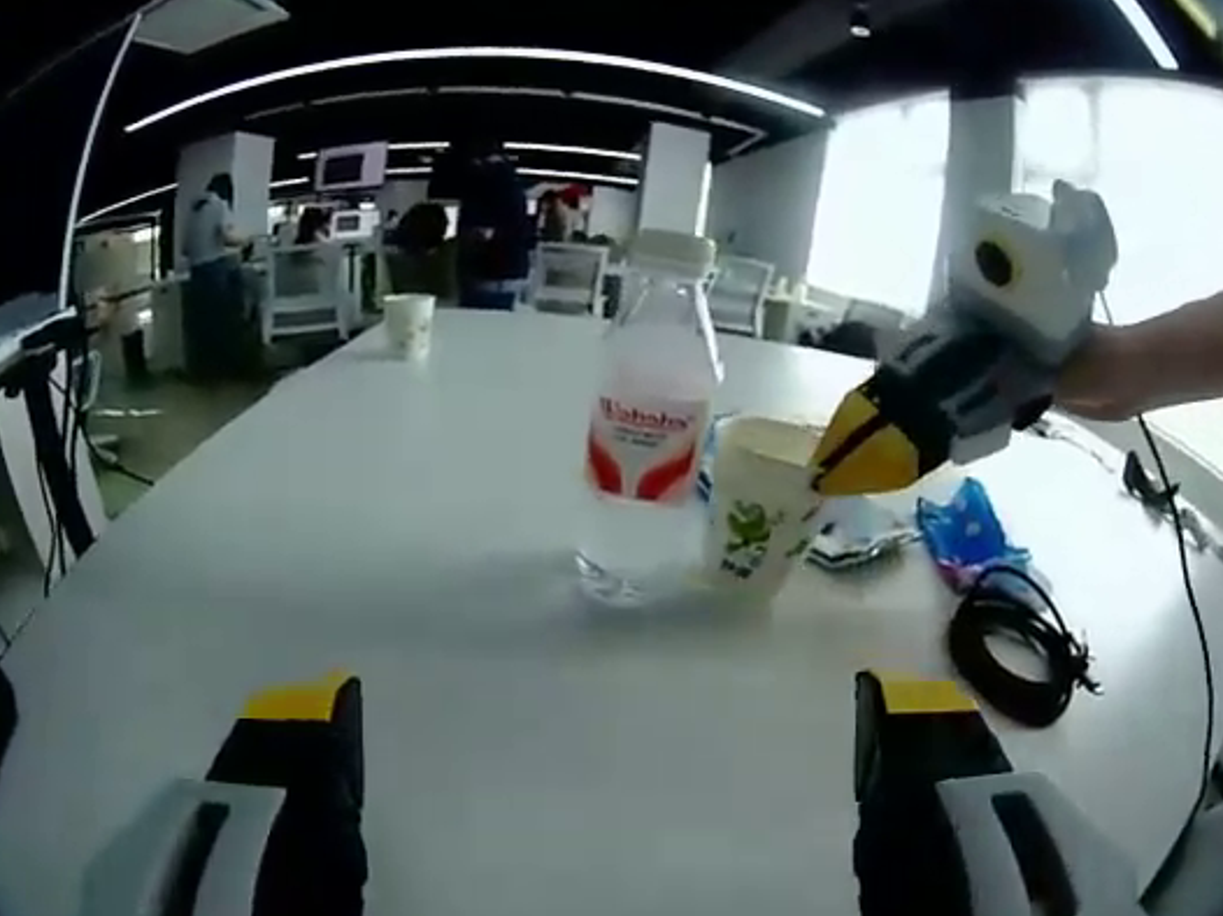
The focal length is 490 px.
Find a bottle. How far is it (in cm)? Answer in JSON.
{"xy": [663, 366], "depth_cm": 19.1}
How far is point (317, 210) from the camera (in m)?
2.369
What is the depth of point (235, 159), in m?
3.357
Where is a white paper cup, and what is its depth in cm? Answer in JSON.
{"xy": [766, 505], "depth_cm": 22.0}
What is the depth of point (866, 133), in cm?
294.2
